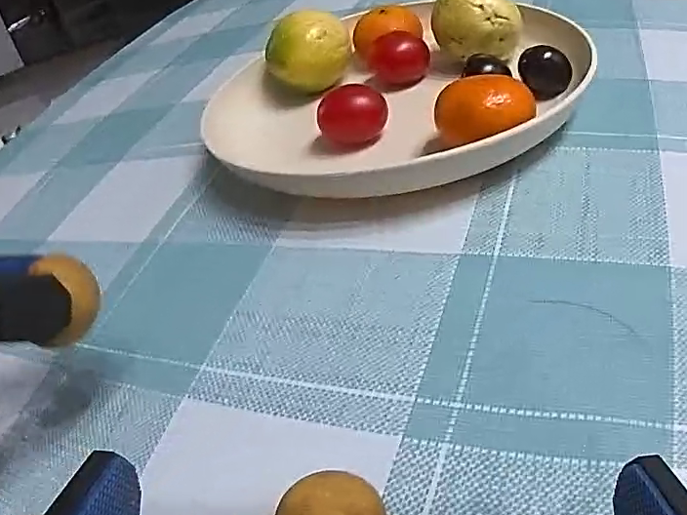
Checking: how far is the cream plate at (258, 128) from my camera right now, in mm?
309 millimetres
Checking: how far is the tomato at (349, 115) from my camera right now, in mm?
257 millimetres
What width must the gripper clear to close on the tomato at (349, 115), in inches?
1.3 inches
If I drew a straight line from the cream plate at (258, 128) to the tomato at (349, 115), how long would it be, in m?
0.074 metres
